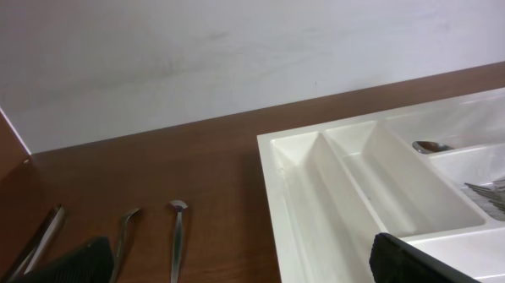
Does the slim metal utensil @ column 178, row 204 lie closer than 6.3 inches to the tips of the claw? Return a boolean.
False

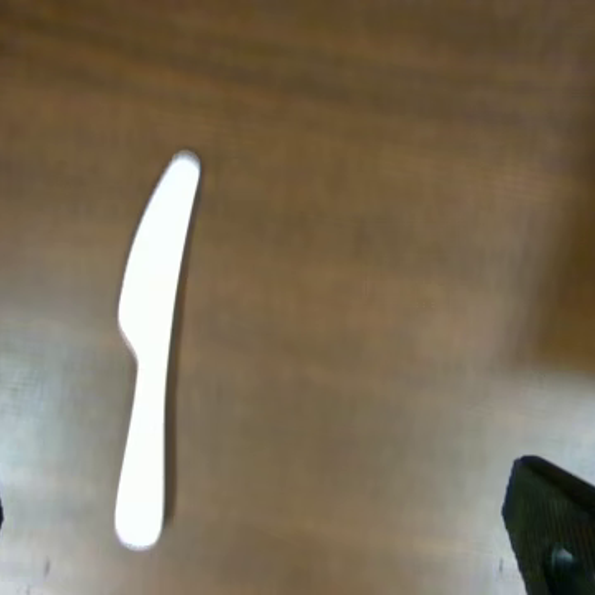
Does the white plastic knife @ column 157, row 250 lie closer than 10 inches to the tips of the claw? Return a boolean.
True

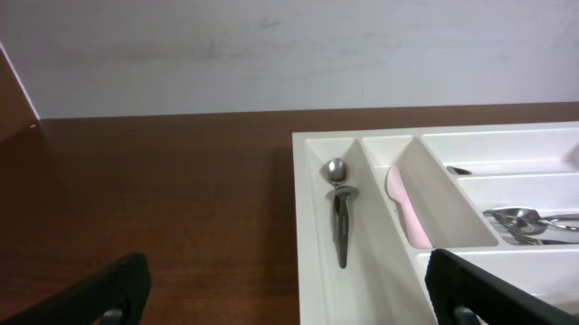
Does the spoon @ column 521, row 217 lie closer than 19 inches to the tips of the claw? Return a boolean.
True

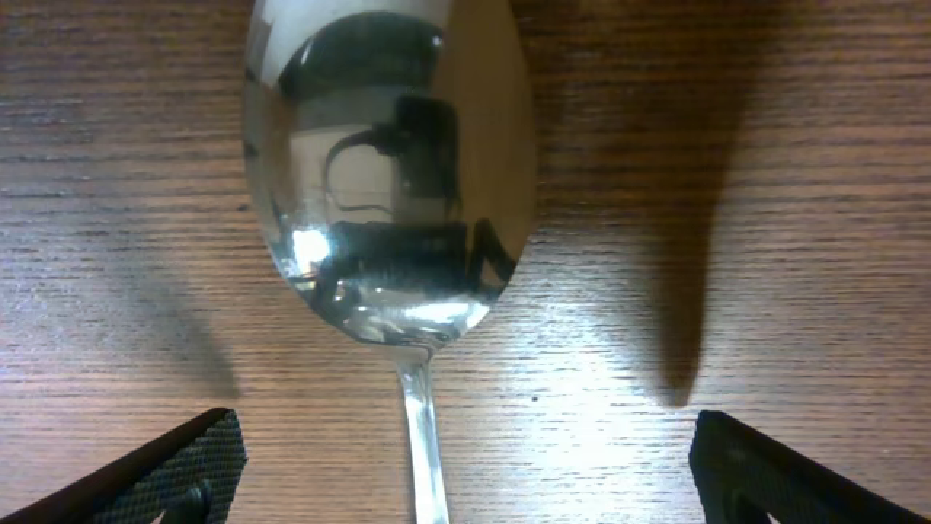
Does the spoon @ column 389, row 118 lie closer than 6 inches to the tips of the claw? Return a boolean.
True

